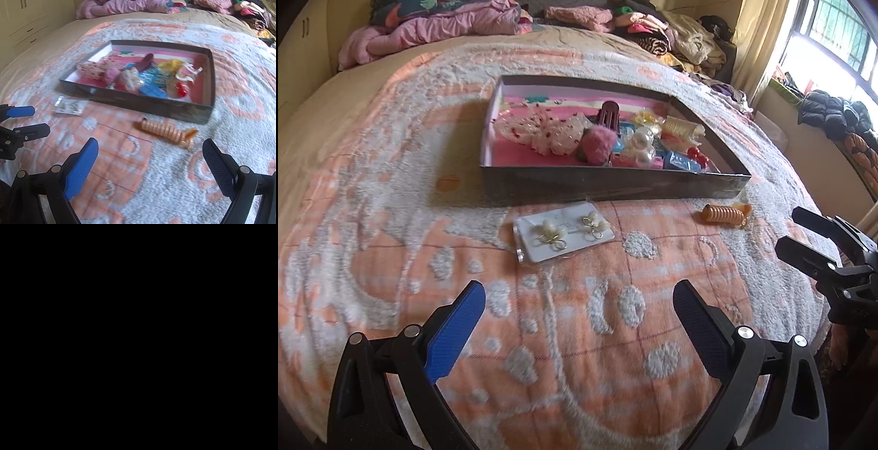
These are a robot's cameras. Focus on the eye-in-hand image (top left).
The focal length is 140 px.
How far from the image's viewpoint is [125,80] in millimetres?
253

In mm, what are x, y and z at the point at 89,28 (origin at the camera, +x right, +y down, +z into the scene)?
(-359, -591, 836)

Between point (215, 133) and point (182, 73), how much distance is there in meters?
0.12

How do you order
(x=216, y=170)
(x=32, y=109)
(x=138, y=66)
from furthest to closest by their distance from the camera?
(x=138, y=66) > (x=32, y=109) > (x=216, y=170)

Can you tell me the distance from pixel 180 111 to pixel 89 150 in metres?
0.14

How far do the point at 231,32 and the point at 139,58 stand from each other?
0.58 meters

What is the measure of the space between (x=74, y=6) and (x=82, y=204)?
3.25 metres

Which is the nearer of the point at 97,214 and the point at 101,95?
the point at 97,214

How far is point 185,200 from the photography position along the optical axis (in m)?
0.13

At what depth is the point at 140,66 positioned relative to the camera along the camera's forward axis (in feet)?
1.01

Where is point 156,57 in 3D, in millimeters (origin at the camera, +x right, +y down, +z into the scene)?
(48, -145, 352)

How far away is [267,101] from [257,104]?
0.04 m

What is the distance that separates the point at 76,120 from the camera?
23.0 cm

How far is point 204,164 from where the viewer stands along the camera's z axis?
0.514 ft

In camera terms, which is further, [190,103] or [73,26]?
[73,26]

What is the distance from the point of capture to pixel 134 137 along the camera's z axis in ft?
0.66

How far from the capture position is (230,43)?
0.42 m

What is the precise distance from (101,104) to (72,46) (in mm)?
471

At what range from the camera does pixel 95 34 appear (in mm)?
626

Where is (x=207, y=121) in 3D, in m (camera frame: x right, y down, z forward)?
(0.102, 0.015, 0.191)

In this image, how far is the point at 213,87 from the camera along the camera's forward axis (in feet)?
0.67

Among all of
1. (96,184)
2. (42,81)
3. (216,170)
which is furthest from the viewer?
(42,81)

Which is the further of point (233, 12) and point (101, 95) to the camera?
point (233, 12)
